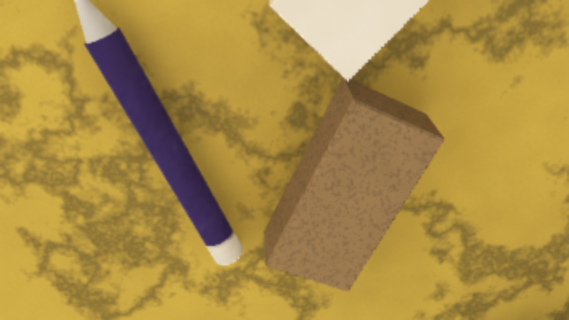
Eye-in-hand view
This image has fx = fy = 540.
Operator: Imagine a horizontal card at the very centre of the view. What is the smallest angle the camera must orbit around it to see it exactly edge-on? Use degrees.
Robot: 64
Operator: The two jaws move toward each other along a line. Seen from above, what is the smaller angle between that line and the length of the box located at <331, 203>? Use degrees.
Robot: 62
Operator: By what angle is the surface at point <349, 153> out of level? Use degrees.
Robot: 0
